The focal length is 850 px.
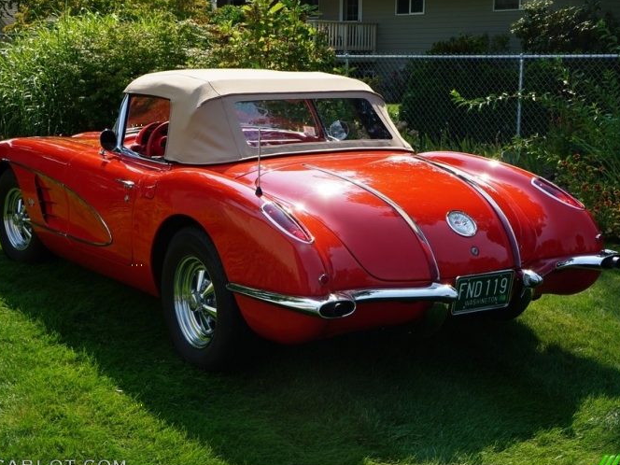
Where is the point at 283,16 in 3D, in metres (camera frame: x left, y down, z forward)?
(0.34, -2.75, 10.84)

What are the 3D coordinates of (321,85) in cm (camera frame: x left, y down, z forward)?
(-8, -96, 556)

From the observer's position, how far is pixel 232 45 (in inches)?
431

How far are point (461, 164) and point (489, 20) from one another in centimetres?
1880

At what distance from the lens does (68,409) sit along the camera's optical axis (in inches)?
161

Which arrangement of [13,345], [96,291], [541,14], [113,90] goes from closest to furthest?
1. [13,345]
2. [96,291]
3. [113,90]
4. [541,14]

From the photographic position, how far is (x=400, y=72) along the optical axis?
21.1 m

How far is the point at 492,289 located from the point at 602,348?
3.63 ft

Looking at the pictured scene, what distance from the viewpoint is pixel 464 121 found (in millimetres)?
13993

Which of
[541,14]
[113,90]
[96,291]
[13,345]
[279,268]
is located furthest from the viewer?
[541,14]

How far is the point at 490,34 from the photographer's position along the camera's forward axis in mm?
22925

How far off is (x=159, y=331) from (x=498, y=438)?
2.21 m

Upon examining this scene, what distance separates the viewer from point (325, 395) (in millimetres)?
4268

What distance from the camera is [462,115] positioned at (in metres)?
14.2

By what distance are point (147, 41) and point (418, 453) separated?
929cm

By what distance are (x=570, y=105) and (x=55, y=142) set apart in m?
5.32

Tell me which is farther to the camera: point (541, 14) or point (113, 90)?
point (541, 14)

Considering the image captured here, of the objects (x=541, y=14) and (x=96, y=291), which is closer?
(x=96, y=291)

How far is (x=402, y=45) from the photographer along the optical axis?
25536 millimetres

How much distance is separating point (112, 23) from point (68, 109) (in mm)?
1611

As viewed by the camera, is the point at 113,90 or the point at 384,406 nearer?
the point at 384,406

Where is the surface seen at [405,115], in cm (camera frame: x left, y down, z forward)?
(-167, -204, 1485)

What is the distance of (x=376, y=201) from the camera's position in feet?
14.2
